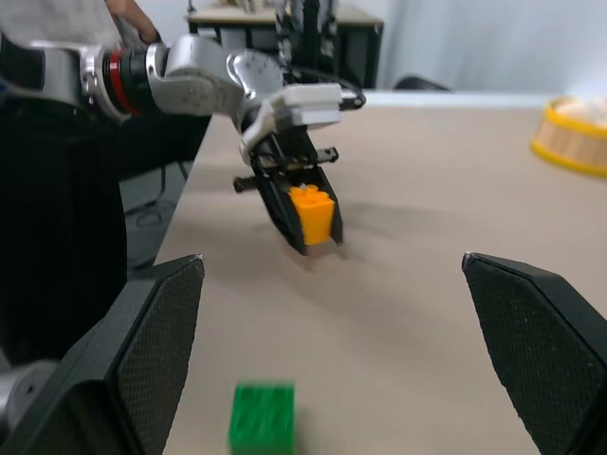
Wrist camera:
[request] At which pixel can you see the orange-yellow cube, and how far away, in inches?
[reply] <313, 213>, 11.7 in
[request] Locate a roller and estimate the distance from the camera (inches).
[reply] There isn't a roller in this view.
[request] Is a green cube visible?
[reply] yes
